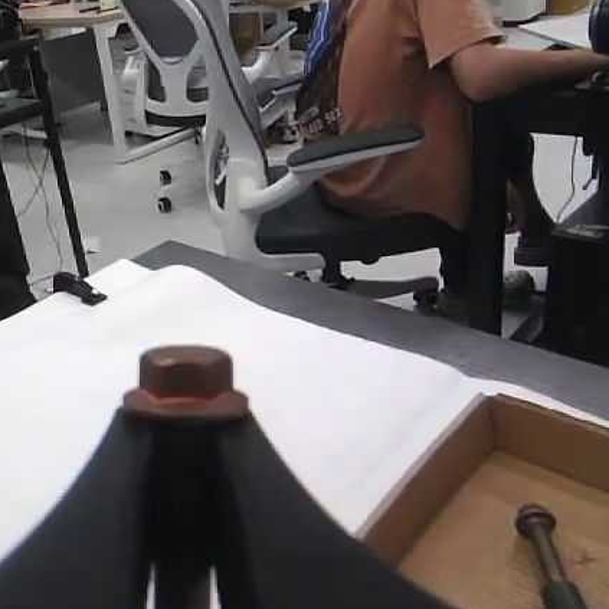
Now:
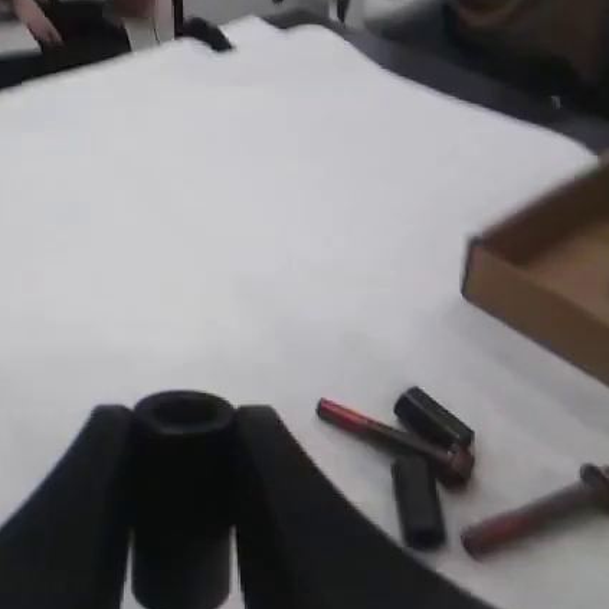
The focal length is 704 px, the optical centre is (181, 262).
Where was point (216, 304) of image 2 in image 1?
out of view
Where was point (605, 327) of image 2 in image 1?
out of view
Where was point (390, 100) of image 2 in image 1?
[263, 339]
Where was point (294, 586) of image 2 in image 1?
on the gripper
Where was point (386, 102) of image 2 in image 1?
[259, 343]
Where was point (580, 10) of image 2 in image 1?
[433, 174]
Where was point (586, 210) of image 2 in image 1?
[474, 464]
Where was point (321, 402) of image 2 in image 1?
out of view
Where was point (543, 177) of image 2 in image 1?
[425, 417]
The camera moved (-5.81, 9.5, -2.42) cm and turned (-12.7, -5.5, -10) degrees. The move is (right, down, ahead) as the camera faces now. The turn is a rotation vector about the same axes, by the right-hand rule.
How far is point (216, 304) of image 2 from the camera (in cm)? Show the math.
Match in image 1: out of view, so can't triangulate
Estimated depth ≈ 42.9 cm
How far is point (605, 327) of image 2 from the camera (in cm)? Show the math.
Match in image 1: out of view, so can't triangulate
Estimated depth ≈ 35.2 cm
